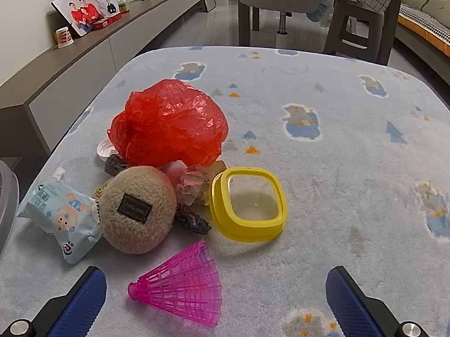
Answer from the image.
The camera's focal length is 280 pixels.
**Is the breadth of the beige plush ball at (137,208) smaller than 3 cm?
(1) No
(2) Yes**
1

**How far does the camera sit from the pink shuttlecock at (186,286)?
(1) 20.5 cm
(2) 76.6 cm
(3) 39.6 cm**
1

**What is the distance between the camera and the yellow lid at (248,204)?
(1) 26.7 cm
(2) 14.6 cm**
1

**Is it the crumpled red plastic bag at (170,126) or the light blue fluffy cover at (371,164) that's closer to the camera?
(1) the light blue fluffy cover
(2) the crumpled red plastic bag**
2

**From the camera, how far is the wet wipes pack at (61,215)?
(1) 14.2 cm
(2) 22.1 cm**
2

